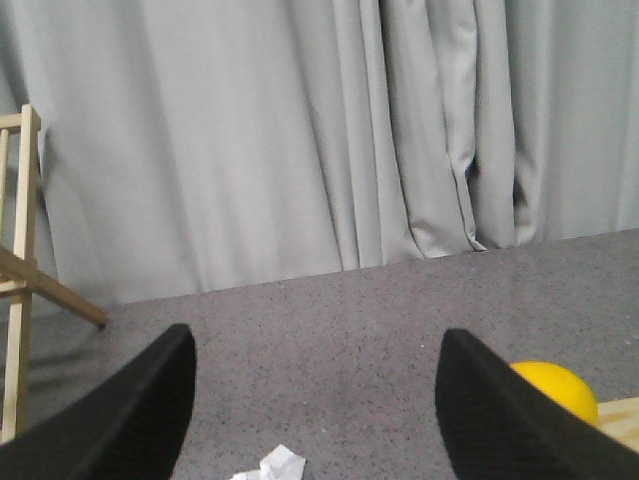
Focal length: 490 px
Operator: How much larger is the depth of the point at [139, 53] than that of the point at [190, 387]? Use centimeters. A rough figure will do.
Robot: Approx. 48 cm
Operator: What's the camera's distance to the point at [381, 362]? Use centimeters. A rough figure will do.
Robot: Approx. 50 cm
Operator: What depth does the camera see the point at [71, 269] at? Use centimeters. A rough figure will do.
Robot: Approx. 64 cm
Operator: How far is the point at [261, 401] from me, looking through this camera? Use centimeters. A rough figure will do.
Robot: Approx. 46 cm
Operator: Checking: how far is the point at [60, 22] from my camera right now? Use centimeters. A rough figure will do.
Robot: Approx. 55 cm
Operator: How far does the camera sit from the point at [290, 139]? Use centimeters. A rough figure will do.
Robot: Approx. 62 cm
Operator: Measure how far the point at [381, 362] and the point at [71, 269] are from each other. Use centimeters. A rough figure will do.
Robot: Approx. 42 cm
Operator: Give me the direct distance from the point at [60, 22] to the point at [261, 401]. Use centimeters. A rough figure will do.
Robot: Approx. 46 cm
